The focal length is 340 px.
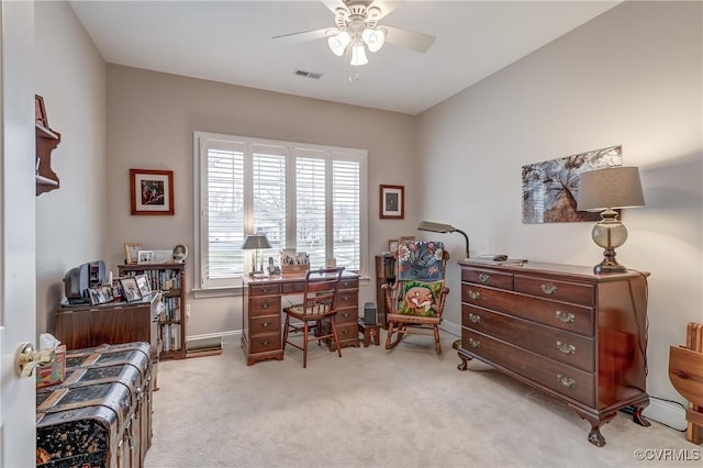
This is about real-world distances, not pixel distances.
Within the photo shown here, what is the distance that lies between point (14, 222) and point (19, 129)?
211mm

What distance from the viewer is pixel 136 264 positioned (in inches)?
126

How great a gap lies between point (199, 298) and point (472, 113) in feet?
12.3

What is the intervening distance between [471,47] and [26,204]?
3.37 meters

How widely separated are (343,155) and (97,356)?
3358 millimetres

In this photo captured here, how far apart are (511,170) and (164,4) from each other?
3322 mm

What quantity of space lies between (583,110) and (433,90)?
1.73 m

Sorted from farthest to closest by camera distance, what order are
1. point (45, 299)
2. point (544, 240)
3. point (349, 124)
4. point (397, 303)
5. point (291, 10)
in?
1. point (349, 124)
2. point (397, 303)
3. point (544, 240)
4. point (291, 10)
5. point (45, 299)

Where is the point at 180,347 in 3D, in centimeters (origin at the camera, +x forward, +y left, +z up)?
(336, 171, -114)

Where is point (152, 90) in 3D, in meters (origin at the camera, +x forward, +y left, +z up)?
(3.53, 2.10, 1.51)

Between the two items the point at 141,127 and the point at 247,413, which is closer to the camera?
the point at 247,413

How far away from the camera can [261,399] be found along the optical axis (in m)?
2.57

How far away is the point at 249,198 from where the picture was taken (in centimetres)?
392

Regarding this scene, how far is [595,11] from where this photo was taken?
2.57 m

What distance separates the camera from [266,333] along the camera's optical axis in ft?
10.9

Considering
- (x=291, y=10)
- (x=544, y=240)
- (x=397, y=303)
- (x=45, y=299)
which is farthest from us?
(x=397, y=303)

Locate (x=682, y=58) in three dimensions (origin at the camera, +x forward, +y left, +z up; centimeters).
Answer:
(219, -216, 114)

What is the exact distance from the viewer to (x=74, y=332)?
2.09 m

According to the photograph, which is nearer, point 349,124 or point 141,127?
point 141,127

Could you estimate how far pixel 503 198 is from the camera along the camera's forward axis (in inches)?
138

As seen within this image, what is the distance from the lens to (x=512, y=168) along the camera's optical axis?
11.2 ft

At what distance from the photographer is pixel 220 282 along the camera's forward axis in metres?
3.81

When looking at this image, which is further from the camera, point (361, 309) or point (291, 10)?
point (361, 309)
